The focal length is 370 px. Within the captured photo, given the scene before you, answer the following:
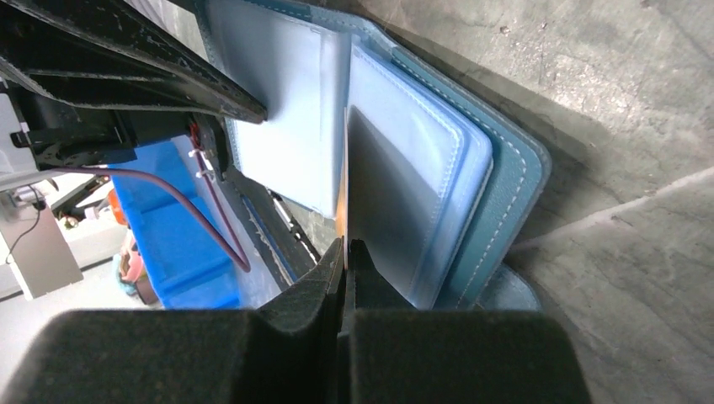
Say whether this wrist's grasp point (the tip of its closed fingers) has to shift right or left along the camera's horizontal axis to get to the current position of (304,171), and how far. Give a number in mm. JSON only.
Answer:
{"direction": "left", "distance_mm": 22}

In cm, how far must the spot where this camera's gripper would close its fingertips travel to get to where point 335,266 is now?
4.1

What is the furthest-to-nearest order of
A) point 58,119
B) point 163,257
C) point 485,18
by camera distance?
point 163,257 > point 58,119 > point 485,18

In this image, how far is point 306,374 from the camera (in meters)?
0.053

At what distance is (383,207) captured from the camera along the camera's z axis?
0.462 feet

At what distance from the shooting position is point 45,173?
355 millimetres

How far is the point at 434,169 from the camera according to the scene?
110mm

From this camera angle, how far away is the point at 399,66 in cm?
11.5

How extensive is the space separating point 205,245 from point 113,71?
0.473 meters

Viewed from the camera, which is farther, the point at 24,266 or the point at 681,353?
the point at 24,266

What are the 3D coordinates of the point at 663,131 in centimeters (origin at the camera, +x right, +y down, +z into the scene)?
(5.5, -1.3, 6.7)

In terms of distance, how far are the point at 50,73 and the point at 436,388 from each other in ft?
0.539

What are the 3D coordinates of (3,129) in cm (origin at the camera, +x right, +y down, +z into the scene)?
(-28.6, -5.7, 28.8)

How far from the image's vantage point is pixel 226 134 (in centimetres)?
34.0

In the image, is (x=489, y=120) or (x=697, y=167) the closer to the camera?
(x=697, y=167)

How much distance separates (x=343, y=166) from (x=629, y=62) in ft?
0.333

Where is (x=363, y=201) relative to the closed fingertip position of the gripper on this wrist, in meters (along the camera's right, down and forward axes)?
(0.006, -0.018, 0.002)

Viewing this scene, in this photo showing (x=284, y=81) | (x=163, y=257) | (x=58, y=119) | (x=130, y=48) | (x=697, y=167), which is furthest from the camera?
(x=163, y=257)

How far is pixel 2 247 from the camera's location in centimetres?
75.8

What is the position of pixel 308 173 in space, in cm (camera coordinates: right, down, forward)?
(-2.6, -1.2, 17.0)

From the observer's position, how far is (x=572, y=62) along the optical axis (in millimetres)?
75

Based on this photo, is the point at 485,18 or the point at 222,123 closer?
the point at 485,18

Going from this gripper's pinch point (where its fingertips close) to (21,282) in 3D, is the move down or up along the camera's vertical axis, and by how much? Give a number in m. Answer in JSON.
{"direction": "down", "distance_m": 0.155}

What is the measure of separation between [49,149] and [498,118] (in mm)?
376

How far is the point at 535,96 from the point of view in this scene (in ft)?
0.277

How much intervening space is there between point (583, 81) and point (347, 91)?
8.0cm
